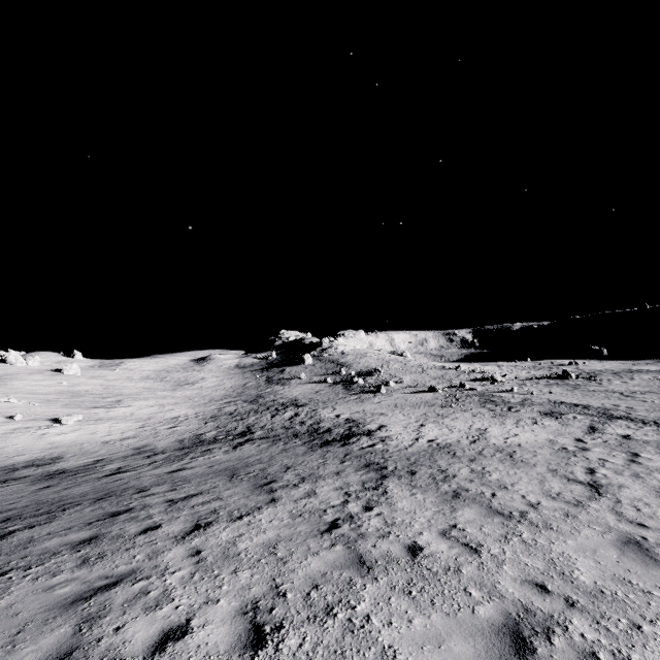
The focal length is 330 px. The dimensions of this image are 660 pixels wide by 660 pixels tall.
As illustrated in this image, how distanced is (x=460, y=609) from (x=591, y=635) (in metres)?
1.47

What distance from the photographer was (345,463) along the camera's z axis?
13523mm

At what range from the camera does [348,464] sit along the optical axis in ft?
43.8

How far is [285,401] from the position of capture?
44.1 m

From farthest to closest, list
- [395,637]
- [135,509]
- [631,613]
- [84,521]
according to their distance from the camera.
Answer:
[135,509], [84,521], [631,613], [395,637]

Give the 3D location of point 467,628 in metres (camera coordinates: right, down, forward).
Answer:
(1.71, 3.72, 4.11)

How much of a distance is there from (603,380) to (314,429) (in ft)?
153

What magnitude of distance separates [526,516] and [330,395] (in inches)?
1583

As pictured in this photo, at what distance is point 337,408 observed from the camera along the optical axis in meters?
34.9

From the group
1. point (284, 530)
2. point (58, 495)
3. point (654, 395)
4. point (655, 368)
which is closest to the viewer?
point (284, 530)

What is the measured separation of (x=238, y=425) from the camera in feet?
97.1

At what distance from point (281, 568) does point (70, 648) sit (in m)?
2.82

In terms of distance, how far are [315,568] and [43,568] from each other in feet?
15.9

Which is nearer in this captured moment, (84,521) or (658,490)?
(84,521)

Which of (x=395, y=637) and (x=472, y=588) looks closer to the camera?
(x=395, y=637)

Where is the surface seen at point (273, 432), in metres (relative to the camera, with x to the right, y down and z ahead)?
(-4.25, 7.75, 24.94)

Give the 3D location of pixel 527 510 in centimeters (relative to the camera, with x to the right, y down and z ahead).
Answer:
(476, 437, 796)

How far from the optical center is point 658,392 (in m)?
33.3

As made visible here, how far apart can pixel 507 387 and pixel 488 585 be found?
1806 inches

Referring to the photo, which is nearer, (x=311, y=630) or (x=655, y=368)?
(x=311, y=630)

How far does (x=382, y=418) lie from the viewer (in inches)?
1096

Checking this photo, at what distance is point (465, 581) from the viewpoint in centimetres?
513

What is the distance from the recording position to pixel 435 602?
4.62 meters
